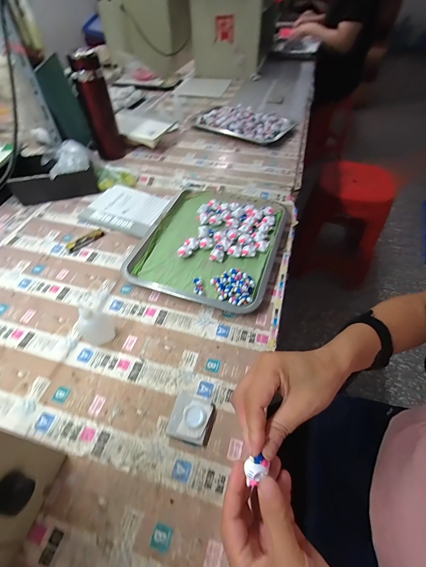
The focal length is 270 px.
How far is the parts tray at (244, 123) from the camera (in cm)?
82.4
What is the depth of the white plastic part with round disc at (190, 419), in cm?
34.5
